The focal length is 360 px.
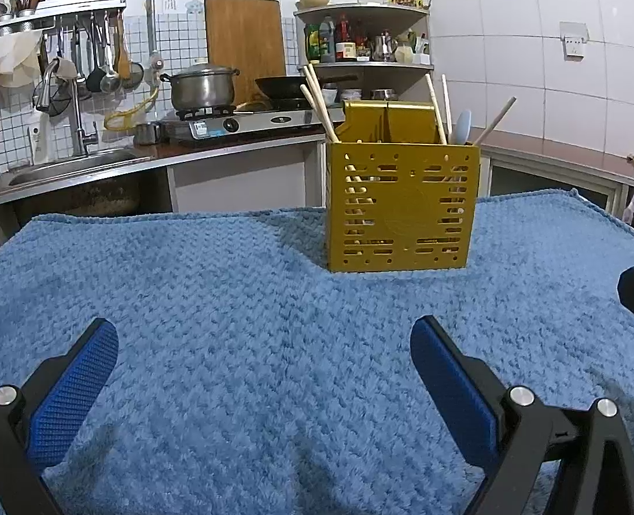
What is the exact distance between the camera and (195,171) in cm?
107.2

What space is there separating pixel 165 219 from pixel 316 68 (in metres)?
1.627

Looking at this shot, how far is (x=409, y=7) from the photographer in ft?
4.863

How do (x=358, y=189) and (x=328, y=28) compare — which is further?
(x=328, y=28)

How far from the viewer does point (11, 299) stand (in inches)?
10.63

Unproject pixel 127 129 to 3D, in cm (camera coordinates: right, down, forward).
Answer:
(-79.0, -53.4, 128.4)

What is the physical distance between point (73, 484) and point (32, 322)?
0.187 meters

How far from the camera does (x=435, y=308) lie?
0.302 metres

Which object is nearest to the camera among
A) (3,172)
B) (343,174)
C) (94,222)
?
(343,174)

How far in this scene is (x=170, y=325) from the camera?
273 mm

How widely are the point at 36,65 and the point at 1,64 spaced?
14.9 cm

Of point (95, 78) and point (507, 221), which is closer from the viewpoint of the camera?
point (507, 221)

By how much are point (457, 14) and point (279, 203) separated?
1382 millimetres

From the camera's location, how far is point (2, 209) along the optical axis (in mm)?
707

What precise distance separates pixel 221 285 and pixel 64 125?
133.3 centimetres

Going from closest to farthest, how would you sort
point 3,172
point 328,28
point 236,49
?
point 3,172
point 236,49
point 328,28

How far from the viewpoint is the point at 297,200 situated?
4.645 ft

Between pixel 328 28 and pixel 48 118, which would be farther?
pixel 328 28

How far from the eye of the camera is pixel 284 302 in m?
0.310

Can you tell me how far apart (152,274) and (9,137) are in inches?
52.12

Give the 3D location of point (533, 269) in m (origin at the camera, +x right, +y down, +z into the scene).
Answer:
(0.249, 0.019, 0.355)

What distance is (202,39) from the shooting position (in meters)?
1.372

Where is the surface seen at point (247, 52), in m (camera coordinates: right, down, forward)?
(-0.314, -1.001, 1.524)
